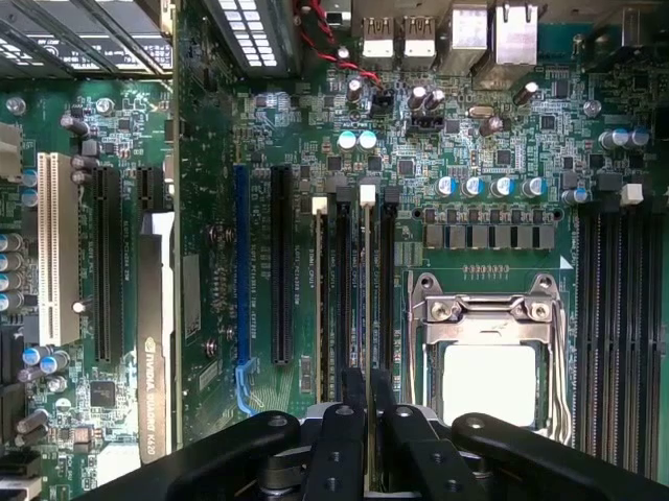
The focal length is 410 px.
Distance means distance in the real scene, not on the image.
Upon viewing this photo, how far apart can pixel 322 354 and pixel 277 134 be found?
10.4 centimetres

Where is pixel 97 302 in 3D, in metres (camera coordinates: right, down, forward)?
(-0.107, 0.021, 0.186)

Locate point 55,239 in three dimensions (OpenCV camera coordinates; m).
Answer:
(-0.122, -0.007, 0.179)

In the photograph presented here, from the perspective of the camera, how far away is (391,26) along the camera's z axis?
17.4 cm

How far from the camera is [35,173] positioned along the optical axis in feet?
0.611

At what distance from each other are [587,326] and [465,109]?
0.118m

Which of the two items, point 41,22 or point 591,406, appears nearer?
point 41,22

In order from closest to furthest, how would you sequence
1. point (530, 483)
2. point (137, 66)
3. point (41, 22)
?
point (530, 483), point (41, 22), point (137, 66)

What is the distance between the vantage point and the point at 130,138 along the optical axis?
0.633 ft

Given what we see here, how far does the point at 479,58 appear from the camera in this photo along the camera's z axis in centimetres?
17.4

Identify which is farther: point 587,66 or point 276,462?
point 587,66

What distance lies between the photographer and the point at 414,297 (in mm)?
192

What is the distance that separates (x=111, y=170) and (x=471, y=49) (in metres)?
0.165

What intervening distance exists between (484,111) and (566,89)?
4.1 cm

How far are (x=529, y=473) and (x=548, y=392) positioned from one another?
122mm

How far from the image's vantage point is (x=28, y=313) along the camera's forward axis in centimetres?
19.3

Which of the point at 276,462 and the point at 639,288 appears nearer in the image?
the point at 276,462

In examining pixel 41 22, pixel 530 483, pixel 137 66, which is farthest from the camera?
pixel 137 66

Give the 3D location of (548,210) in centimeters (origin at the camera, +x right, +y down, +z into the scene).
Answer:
(10.1, -2.1, 19.3)

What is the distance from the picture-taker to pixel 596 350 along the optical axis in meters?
0.194

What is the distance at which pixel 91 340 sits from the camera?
196mm

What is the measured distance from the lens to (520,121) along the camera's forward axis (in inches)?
7.56
